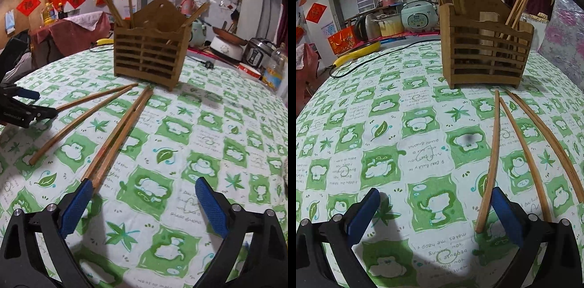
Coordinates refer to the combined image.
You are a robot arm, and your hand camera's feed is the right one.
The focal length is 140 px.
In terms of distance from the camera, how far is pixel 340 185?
0.110 meters

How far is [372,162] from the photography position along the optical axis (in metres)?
0.127

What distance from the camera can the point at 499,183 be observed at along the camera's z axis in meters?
0.116

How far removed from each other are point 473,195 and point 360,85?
282 mm

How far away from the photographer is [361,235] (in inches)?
2.53

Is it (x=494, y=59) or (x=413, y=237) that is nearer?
(x=413, y=237)

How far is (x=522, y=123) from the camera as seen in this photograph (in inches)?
6.36

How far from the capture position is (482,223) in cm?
9.5

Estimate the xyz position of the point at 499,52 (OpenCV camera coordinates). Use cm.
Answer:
(9.2, -14.3, 16.2)

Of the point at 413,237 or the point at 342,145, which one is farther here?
the point at 342,145

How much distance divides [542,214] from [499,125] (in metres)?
0.116

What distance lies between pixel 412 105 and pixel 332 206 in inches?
6.27

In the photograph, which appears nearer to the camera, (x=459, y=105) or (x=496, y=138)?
(x=496, y=138)

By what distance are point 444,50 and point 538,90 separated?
212 millimetres

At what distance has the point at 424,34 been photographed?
609 millimetres

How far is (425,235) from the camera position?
0.090 meters

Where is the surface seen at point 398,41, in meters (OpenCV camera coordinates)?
(-0.206, -0.540, 0.537)
